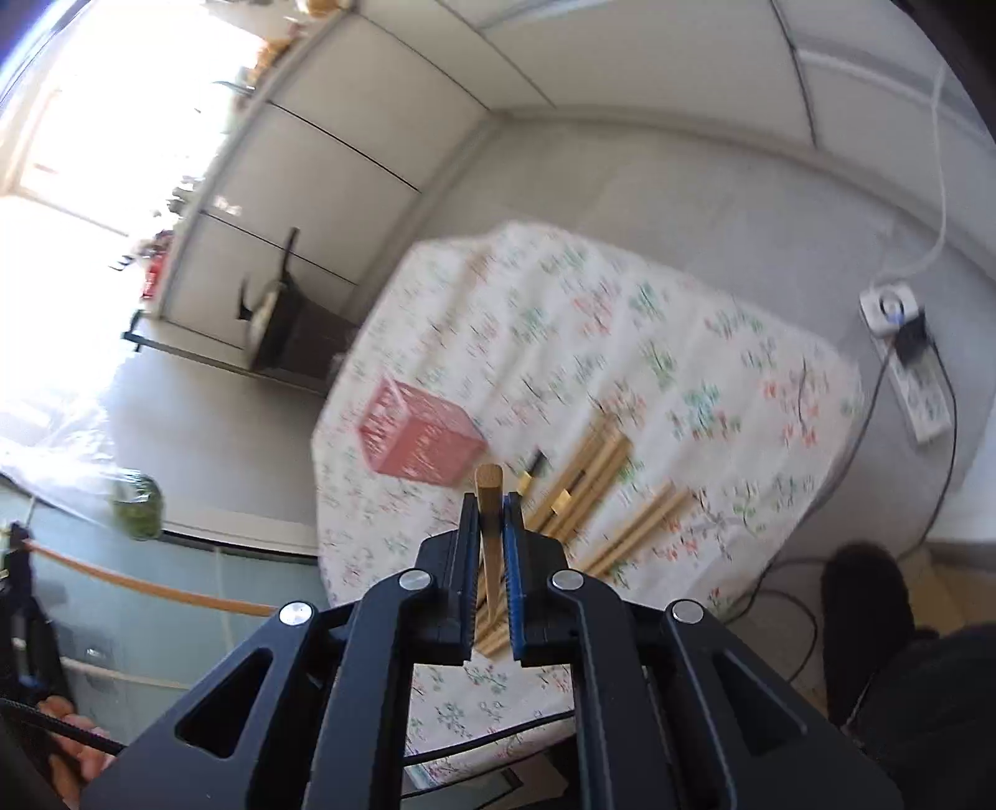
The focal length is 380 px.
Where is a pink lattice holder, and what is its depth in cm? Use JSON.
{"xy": [413, 434], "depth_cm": 33.9}
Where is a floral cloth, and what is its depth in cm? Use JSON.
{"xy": [527, 324], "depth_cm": 39.4}
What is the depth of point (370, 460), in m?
0.355
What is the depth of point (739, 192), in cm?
49.8
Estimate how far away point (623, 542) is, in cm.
26.5
